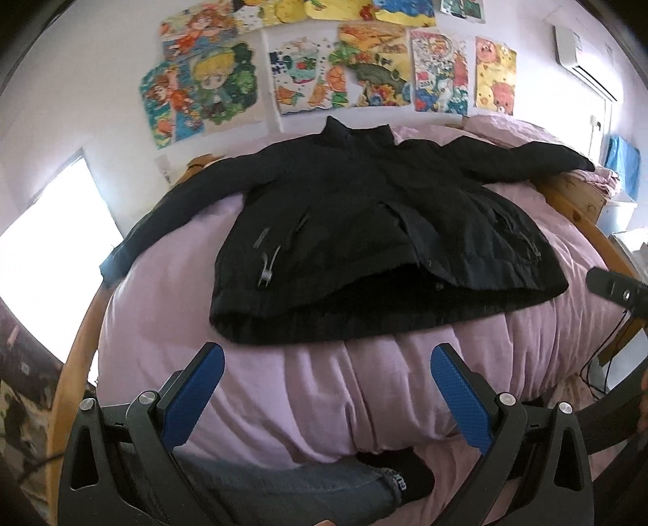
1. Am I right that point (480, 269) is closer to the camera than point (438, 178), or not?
Yes
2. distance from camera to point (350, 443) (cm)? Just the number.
24.7
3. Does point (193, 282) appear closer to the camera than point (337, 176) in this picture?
Yes
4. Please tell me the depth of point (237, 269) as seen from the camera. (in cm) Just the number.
24.5
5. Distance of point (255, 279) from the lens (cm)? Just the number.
23.7
